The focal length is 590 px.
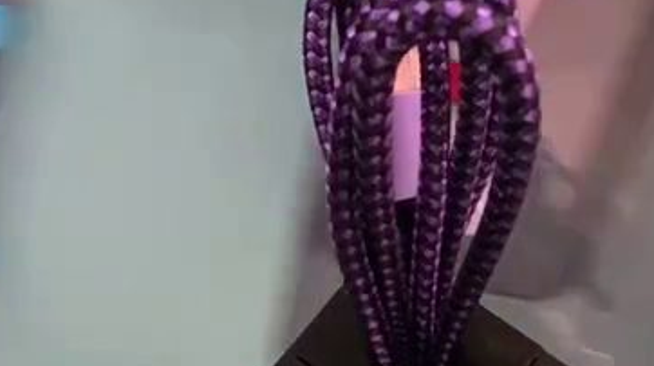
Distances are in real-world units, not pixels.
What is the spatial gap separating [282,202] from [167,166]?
0.05 metres

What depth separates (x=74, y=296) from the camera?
26.1 centimetres

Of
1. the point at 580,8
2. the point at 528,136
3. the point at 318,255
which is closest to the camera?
the point at 528,136

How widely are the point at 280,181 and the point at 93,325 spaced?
112 mm

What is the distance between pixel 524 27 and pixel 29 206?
20.7 centimetres

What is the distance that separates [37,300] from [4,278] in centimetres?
1.6

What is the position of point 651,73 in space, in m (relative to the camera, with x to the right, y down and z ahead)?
(0.121, -0.041, 0.215)

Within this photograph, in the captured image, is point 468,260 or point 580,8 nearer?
point 468,260

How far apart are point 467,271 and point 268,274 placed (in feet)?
0.61

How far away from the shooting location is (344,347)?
0.07 metres

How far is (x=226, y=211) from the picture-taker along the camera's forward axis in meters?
0.24

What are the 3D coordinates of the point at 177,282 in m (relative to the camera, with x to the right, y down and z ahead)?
(-0.064, 0.043, 0.256)

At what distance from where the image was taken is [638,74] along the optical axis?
216 mm

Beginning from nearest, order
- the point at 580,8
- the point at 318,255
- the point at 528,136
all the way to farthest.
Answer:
the point at 528,136, the point at 580,8, the point at 318,255

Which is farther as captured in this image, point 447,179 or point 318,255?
point 318,255

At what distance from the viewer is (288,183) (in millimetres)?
238

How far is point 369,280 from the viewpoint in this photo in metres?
0.07

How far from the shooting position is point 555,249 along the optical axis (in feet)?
0.79

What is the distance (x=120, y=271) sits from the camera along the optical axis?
0.839 feet

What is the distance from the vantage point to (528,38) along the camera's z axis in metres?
0.21

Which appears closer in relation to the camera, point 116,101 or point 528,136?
point 528,136

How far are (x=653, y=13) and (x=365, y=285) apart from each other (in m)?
0.19

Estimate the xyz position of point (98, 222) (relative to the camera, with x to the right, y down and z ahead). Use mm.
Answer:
(-95, 17, 248)
